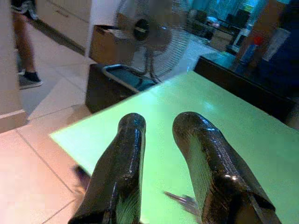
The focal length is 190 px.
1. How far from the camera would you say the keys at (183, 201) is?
Depth: 28.5 centimeters.
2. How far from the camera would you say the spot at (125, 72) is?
Depth: 109.6 centimeters.
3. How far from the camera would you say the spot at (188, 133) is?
Depth: 8.6 centimeters.
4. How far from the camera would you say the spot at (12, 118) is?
Depth: 92.3 centimeters.
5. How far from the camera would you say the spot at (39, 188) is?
Depth: 76.9 centimeters.
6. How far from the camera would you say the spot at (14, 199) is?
Depth: 71.9 centimeters.
